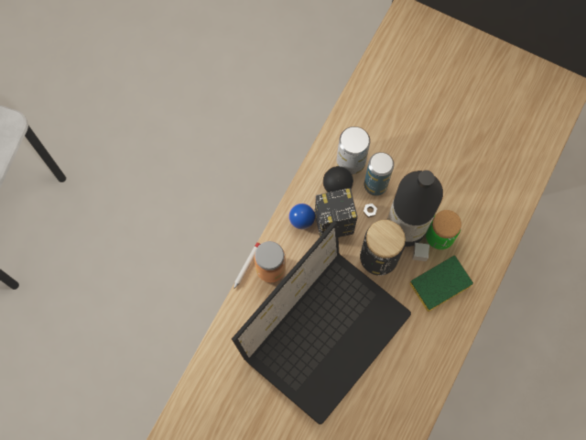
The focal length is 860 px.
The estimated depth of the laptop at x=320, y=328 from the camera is 1.80 meters.
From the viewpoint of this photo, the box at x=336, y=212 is 1.76 meters away.
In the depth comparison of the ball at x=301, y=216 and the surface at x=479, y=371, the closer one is the ball at x=301, y=216.
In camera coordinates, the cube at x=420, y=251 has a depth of 1.83 meters.
